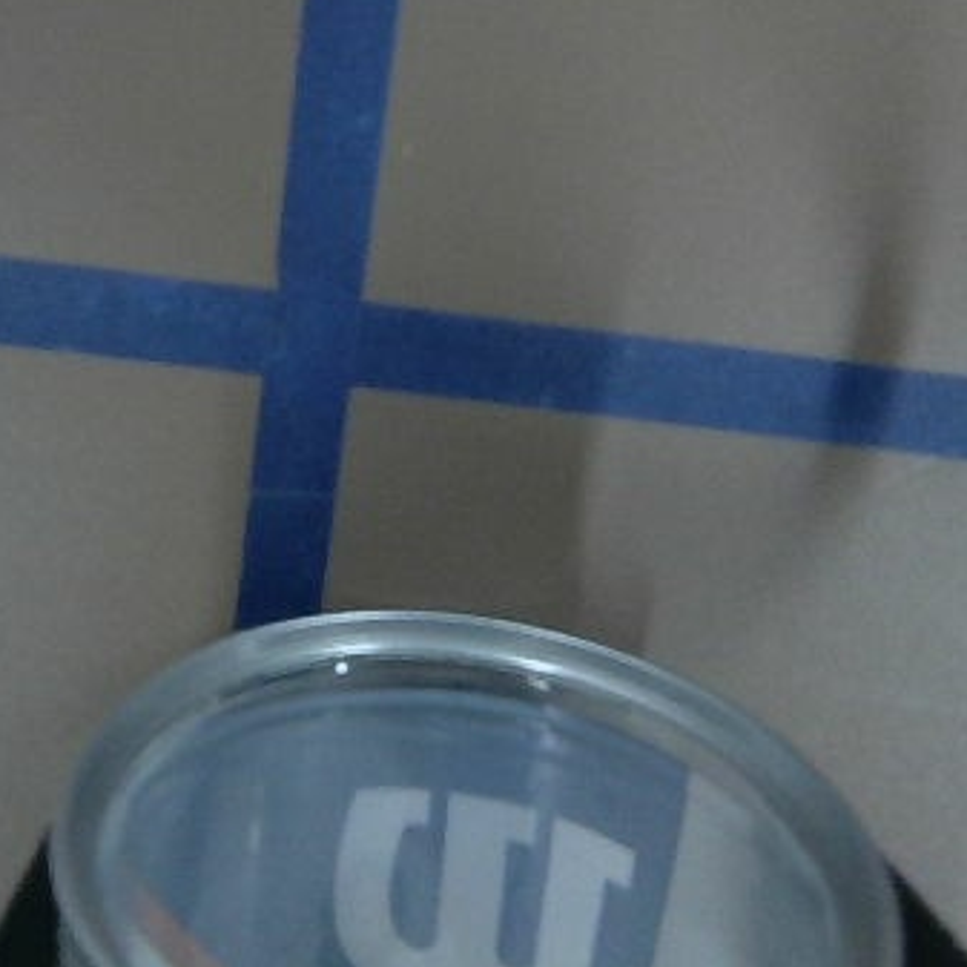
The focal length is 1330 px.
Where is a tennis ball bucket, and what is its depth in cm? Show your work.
Location: (368, 833)
Opposite edges: (53, 836), (865, 836)
Span in the image = 865 - 53 = 812 px
Real span ≈ 8.6 cm
Distance = focal length · real span / span in the image = 1330 · 8.6 / 812 = 14.1 cm
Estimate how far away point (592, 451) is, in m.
0.15
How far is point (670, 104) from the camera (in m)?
0.14
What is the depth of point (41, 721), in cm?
16.1
